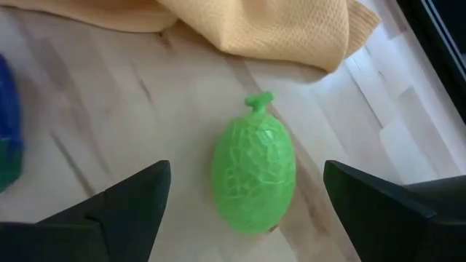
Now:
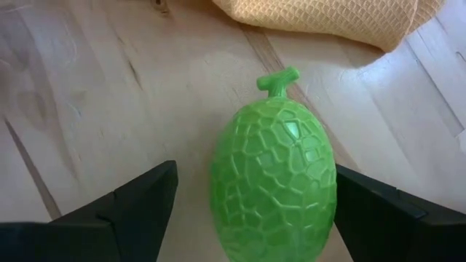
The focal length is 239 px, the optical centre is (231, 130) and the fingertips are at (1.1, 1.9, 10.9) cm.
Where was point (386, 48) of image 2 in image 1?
[328, 70]
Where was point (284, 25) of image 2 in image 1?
[257, 54]
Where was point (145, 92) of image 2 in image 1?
[154, 106]
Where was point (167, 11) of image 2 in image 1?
[167, 42]
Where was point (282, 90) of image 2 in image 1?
[262, 107]
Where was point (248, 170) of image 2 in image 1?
[242, 160]
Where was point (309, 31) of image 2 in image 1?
[275, 59]
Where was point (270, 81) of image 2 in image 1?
[254, 101]
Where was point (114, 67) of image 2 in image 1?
[130, 86]
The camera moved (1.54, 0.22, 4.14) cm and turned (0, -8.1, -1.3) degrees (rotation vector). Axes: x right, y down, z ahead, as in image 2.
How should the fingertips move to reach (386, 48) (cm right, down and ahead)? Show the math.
In image 1: (328, 70)
Lens distortion: small
Corrected for the turn = (328, 70) rotated by (0, 8.1, 1.3) degrees = (372, 68)
Disparity in y = 68 − 48 = 20 px
Pixels from centre = 68 − 130 = -62 px
Depth = (focal length × move down − pixels from centre × move ahead) ÷ disparity = (239 × 0.22 − (-62) × 4.14) ÷ 20 = (52.58 − (-256.68)) ÷ 20 = 309.26 ÷ 20 = 15.5 cm
Right of the camera ≈ 10.2 cm
Down from the camera ≈ -5.4 cm
Offset = (right, down, depth) − fingertips = (10.2, -5.4, 15.5) − (1.1, 1.9, 10.9) = (9.1, -7.3, 4.6) cm
If I closed now, would that point be between the fingertips? no
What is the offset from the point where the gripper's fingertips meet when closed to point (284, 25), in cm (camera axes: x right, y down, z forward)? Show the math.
In image 1: (257, 54)
Lens distortion: small
Corrected for the turn = (257, 54) rotated by (0, 8.1, 1.3) degrees = (294, 53)
Disparity in y = 53 − 25 = 28 px
Pixels from centre = 53 − 130 = -77 px
Depth = (focal length × move down − pixels from centre × move ahead) ÷ disparity = (239 × 0.22 − (-77) × 4.14) ÷ 28 = (52.58 − (-318.78)) ÷ 28 = 371.36 ÷ 28 = 13.3 cm
Right of the camera = (x − centre x) × depth ÷ focal length = (284 − 231) × 13.3 ÷ 239 = 2.9 cm
Down from the camera = (y − centre y) × depth ÷ focal length = (25 − 130) × 13.3 ÷ 239 = -5.8 cm
Offset = (right, down, depth) − fingertips = (2.9, -5.8, 13.3) − (1.1, 1.9, 10.9) = (1.8, -7.7, 2.4) cm
If I closed now, would that point be between the fingertips? no
